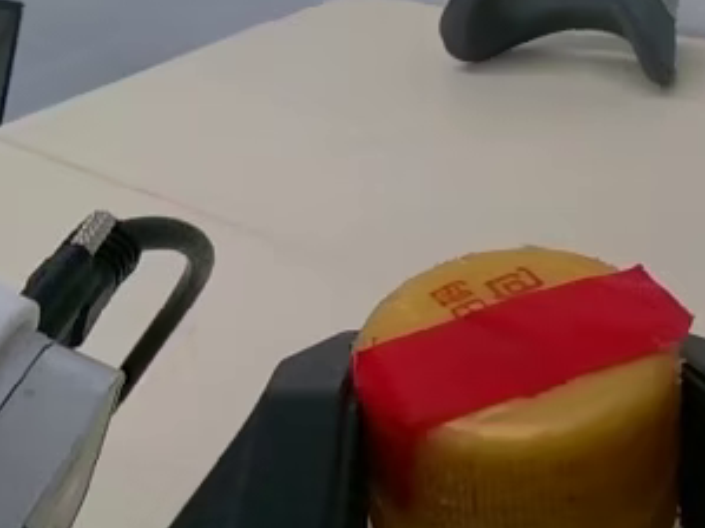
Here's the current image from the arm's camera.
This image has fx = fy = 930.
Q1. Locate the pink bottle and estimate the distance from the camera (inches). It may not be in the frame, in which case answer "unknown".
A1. unknown

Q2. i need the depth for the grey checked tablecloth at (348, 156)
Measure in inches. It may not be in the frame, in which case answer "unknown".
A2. unknown

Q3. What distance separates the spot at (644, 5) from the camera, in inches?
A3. approximately 22.3in

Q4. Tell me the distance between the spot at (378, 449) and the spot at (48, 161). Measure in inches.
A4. approximately 22.2in

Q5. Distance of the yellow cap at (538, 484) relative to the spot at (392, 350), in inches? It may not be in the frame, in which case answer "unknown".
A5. approximately 0.7in

